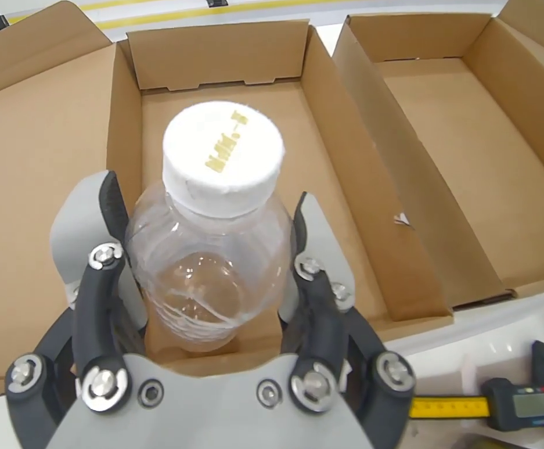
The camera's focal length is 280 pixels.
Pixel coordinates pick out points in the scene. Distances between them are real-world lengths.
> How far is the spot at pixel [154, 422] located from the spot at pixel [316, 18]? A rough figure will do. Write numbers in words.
Ninety-two inches
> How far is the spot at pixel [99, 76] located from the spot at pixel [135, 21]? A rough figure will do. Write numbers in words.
Seventy-eight inches
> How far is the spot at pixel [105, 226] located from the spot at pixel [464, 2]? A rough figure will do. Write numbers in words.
One hundred thirty-one inches
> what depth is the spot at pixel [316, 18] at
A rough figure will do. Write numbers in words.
Seventy-three inches
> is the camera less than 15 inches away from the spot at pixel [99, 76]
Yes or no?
Yes
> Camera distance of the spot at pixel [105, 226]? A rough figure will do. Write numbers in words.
Four inches
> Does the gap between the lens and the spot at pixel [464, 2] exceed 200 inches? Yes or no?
No
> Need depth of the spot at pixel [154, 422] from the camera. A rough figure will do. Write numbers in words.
Two inches
